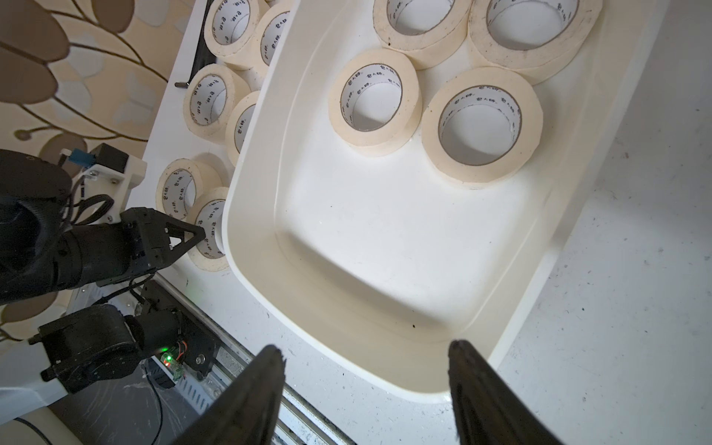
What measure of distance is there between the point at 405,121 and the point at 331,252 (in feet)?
0.601

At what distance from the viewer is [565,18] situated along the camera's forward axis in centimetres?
26.0

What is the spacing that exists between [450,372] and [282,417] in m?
0.355

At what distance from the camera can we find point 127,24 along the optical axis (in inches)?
18.53

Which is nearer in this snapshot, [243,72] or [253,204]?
[253,204]

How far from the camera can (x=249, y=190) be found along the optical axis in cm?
33.3

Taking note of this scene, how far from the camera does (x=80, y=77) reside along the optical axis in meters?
0.446

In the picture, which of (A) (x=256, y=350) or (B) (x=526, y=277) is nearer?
(B) (x=526, y=277)

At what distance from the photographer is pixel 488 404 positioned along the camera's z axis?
0.068 meters

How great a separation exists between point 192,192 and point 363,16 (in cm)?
39.3

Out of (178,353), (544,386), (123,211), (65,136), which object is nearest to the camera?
(544,386)

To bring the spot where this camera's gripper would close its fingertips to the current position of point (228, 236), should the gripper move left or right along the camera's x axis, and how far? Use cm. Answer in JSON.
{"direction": "left", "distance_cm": 16.4}

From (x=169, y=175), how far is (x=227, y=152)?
123 millimetres

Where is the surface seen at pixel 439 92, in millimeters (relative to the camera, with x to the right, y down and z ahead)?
(89, -132, 277)

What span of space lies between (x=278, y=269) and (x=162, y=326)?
232 mm

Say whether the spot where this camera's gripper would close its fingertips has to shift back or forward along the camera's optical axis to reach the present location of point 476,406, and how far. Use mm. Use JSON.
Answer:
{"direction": "back", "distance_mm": 20}

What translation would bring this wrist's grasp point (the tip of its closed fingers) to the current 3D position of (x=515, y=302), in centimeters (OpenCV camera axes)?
(12.0, 1.1, 10.5)

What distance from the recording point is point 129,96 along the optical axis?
512 millimetres

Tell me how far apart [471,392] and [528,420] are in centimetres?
1.9

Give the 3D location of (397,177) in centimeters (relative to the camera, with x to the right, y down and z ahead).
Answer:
(5.0, -5.0, 32.2)

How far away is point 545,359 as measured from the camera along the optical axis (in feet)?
0.851

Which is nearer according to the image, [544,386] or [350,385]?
[544,386]

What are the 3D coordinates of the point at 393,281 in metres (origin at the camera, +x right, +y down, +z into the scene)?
(0.044, 0.073, 0.314)

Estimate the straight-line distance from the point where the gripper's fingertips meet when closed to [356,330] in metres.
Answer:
0.220

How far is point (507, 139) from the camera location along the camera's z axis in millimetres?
286

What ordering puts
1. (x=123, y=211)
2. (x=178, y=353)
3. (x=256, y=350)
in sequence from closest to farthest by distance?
(x=123, y=211) < (x=256, y=350) < (x=178, y=353)

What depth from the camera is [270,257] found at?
1.132 ft
